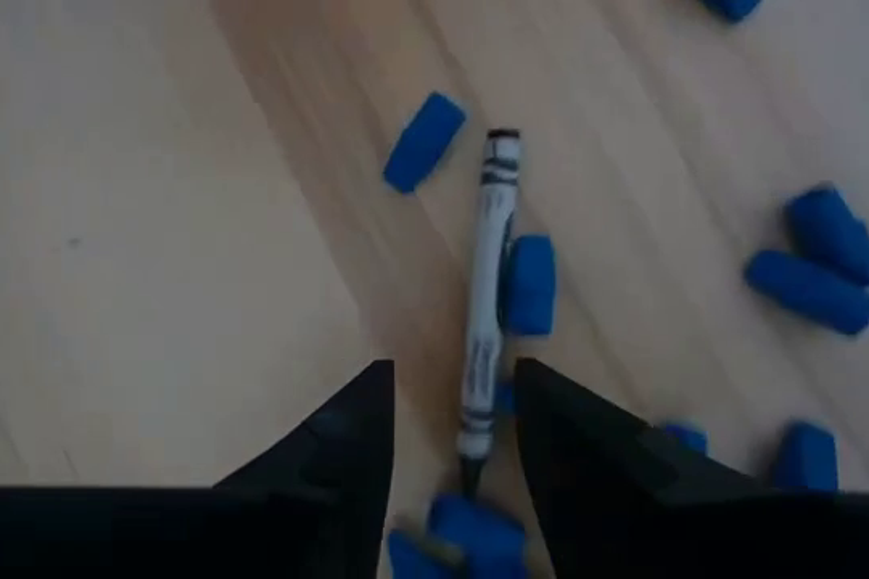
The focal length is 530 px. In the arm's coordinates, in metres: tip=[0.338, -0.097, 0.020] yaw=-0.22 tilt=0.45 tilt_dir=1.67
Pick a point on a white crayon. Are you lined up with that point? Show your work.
White crayon: at (481, 314)
Spot straight below the gripper: (455, 371)
Error right in the picture: about 0.007 m
Error up in the picture: about 0.014 m
Picture right, in the arm's axes = (cos(yaw), sin(yaw)) = (cos(-0.22), sin(-0.22)) = (0.976, -0.218)
Picture up, in the arm's axes = (-sin(yaw), cos(yaw)) = (0.218, 0.976)
Move = error right * picture right + error up * picture up = 0.007 * (0.976, -0.218) + 0.014 * (0.218, 0.976) = (0.010, 0.012) m
Goal = tip + move = (0.338, -0.097) + (0.010, 0.012) = (0.348, -0.085) m
Distance to move = sqrt(0.010^2 + 0.012^2) = 0.016 m
Lined up (within 0.02 m)? 0.016 < 0.02, so yes
